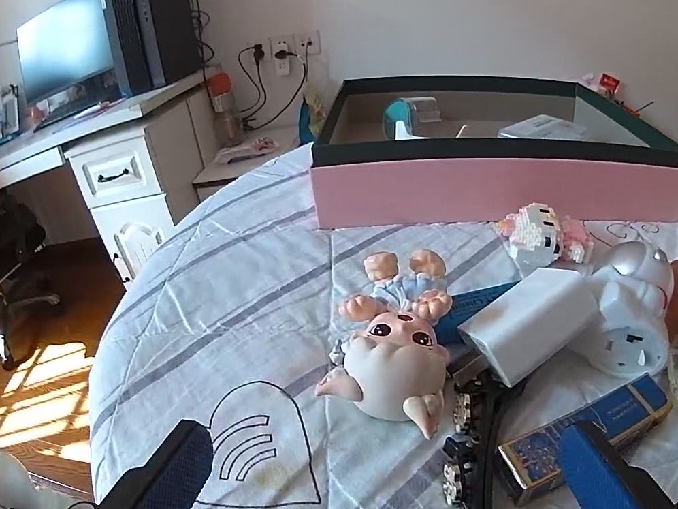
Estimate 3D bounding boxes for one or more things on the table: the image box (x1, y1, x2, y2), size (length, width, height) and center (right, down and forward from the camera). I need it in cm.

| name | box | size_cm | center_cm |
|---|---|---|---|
| white plastic device | [458, 268, 599, 386] | [5.2, 2.9, 4.1] | [7.6, 3.1, 15.4] |

